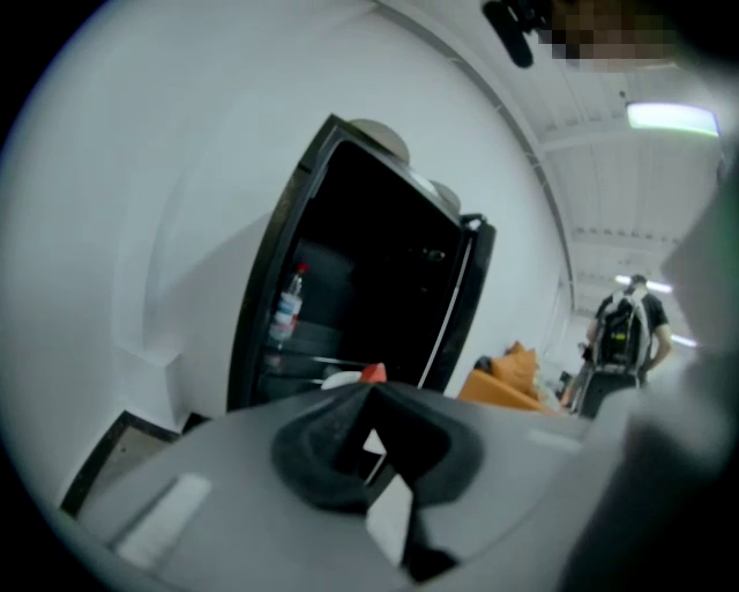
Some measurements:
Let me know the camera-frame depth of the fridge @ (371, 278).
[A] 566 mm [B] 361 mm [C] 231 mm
A
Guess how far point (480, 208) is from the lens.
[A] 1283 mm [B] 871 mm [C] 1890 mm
B
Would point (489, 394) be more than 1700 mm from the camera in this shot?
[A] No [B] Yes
A
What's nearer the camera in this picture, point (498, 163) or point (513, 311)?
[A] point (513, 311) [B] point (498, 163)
B
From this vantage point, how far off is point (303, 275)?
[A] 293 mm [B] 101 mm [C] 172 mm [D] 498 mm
D
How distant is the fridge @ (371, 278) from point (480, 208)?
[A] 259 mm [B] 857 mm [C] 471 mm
B
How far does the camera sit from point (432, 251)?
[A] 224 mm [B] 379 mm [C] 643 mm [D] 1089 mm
B
